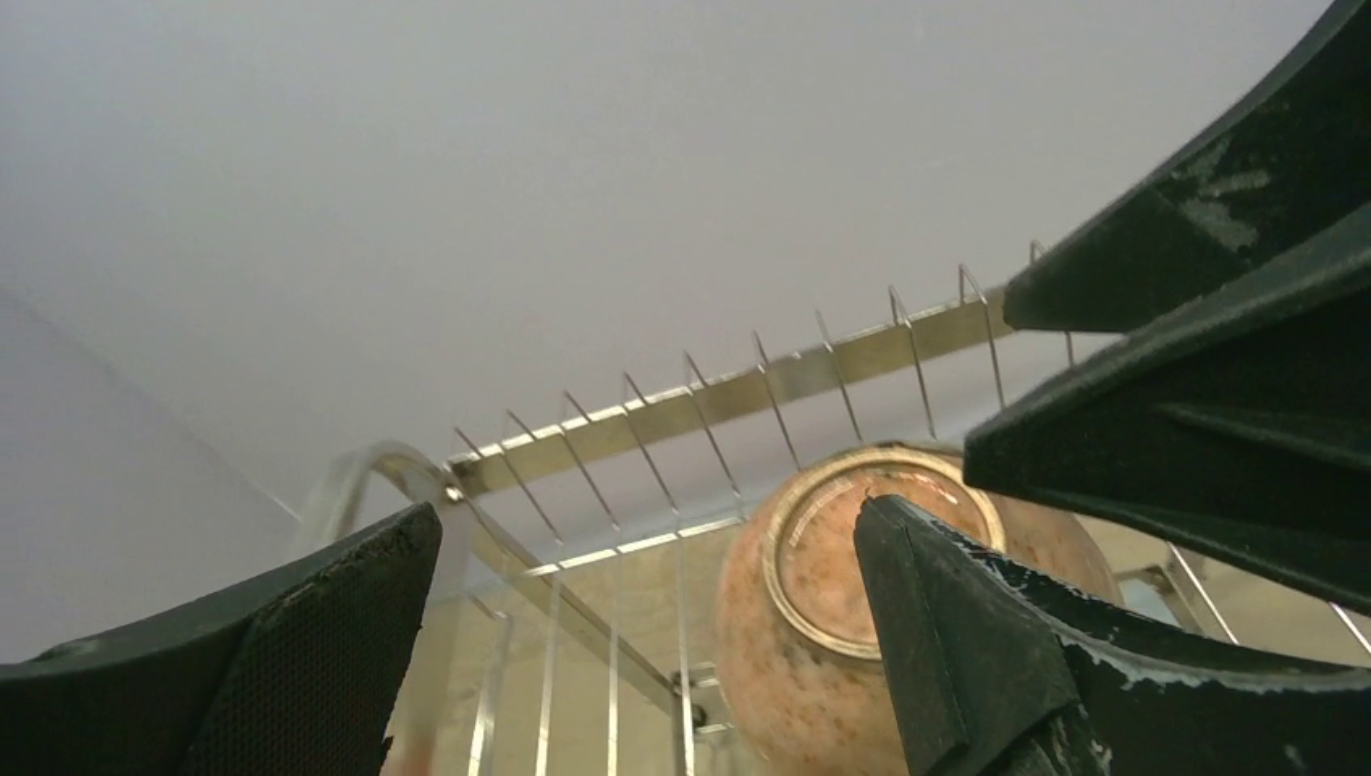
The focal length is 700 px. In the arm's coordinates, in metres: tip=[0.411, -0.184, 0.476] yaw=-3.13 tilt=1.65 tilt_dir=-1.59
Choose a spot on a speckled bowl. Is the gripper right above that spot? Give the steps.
Speckled bowl: at (802, 678)
Where the gripper would land: (753, 660)
Gap right in the image ≈ 0.013 m
Gap up in the image ≈ -0.008 m
Image right, in the arm's axes = (cos(yaw), sin(yaw)) = (cos(-3.13), sin(-3.13)) = (-1.000, -0.012)
Image up, in the arm's axes = (-sin(yaw), cos(yaw)) = (0.012, -1.000)
Move = gap right · image right + gap up · image up = 0.013 · (-1.000, -0.012) + (-0.008) · (0.012, -1.000) = (-0.013, 0.008) m
Target = tip + move = (0.411, -0.184) + (-0.013, 0.008) = (0.398, -0.176) m
Distance to move = √((-0.013)² + 0.008²) = 0.015 m
Lined up (within 0.02 m)? 0.015 < 0.02, so yes
